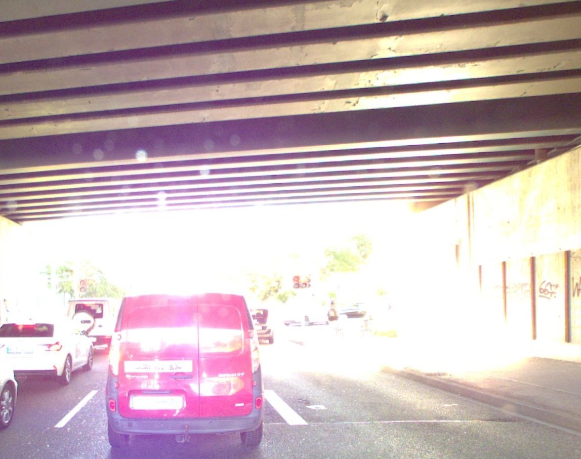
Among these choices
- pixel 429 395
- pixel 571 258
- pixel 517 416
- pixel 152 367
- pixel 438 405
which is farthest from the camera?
pixel 571 258

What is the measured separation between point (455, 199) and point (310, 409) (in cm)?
1135

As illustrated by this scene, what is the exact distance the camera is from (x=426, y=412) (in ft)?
24.4

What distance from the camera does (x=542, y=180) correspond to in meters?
13.5

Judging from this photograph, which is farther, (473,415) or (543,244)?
(543,244)

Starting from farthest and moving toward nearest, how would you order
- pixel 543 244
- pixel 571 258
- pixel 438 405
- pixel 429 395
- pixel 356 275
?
pixel 356 275
pixel 543 244
pixel 571 258
pixel 429 395
pixel 438 405

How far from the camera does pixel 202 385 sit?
4.91 m

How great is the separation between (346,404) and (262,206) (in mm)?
12153

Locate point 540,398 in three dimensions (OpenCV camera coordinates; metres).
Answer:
(3.52, 2.49, 7.90)

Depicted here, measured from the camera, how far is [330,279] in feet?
237

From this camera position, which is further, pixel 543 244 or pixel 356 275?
pixel 356 275

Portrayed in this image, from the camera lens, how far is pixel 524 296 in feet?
45.2

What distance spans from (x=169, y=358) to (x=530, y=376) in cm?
774

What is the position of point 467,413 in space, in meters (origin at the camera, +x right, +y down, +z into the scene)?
(2.46, 2.65, 7.54)

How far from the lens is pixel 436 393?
9079 millimetres

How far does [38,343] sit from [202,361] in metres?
5.65

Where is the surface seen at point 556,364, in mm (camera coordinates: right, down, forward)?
(5391, 2897, 11556)

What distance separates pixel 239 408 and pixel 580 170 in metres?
10.3

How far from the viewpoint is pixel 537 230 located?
1352cm

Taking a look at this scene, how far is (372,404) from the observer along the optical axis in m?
8.00

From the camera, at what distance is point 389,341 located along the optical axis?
18.4m

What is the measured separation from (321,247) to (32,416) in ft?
217

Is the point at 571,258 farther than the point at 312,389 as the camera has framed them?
Yes
